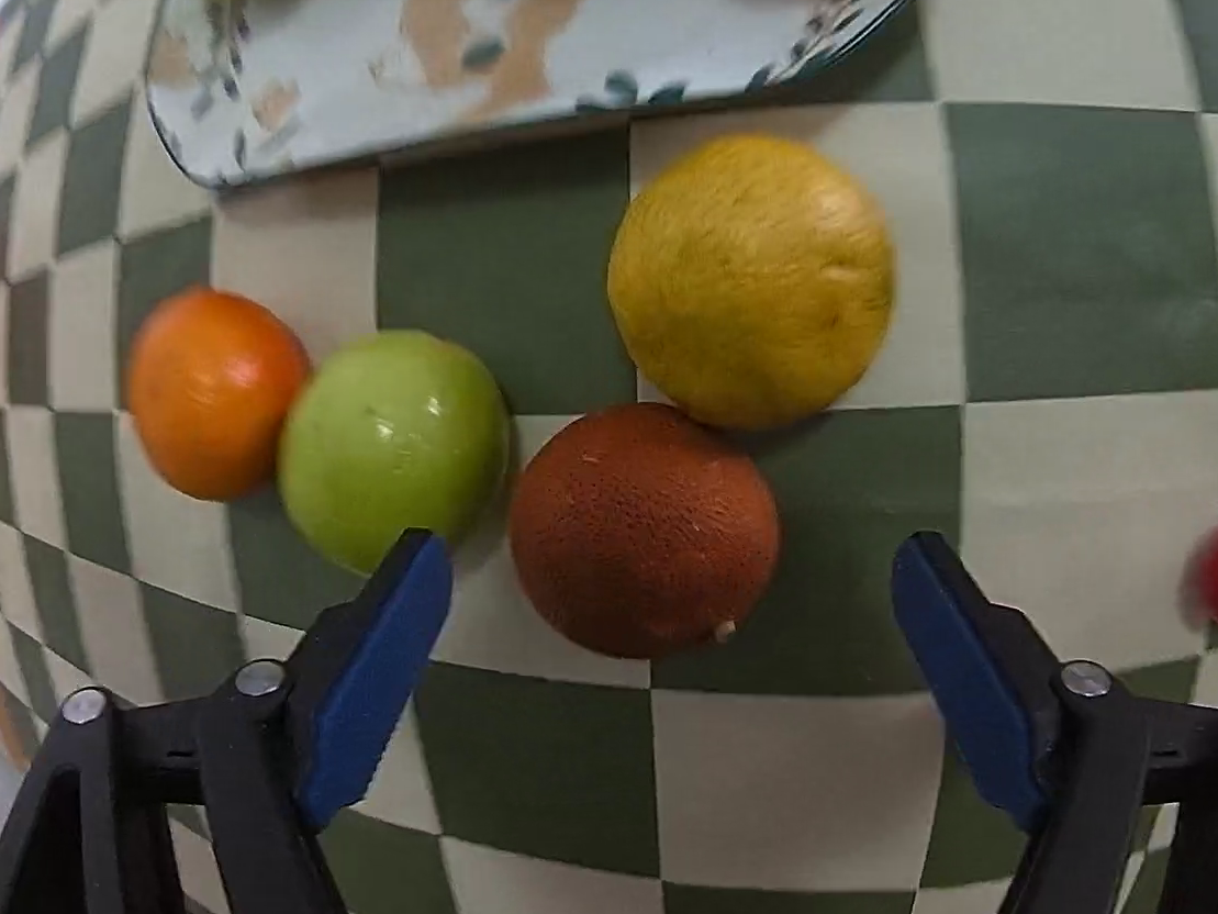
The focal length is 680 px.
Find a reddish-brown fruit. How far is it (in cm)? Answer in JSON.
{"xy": [640, 522], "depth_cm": 12.1}
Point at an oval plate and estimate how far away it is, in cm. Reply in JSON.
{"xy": [476, 31], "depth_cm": 17.4}
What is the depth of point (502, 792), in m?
0.179
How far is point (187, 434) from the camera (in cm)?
15.1
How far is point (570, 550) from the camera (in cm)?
12.3
